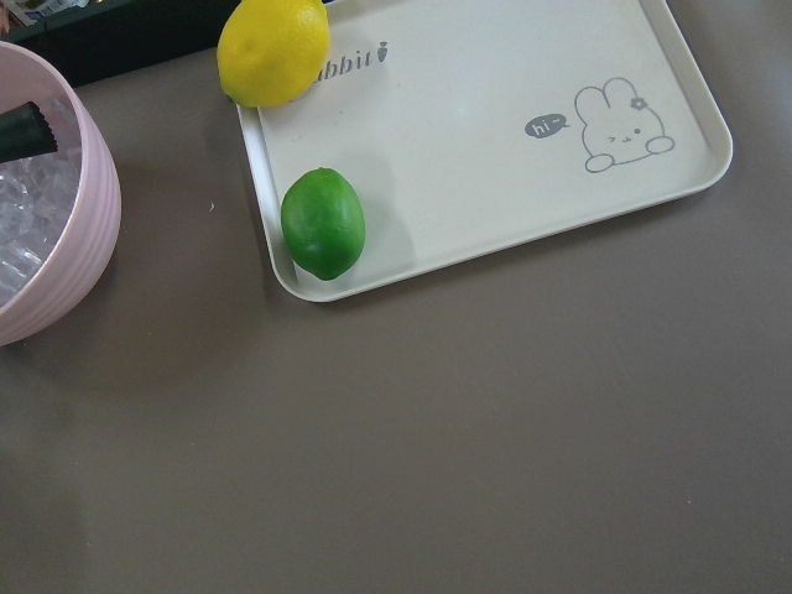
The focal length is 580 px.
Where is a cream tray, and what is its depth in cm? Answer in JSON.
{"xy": [495, 136], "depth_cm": 39.7}
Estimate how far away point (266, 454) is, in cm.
36.4
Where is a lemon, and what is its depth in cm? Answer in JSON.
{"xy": [274, 52], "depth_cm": 37.4}
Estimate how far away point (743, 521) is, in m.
0.323
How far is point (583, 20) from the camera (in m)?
0.411
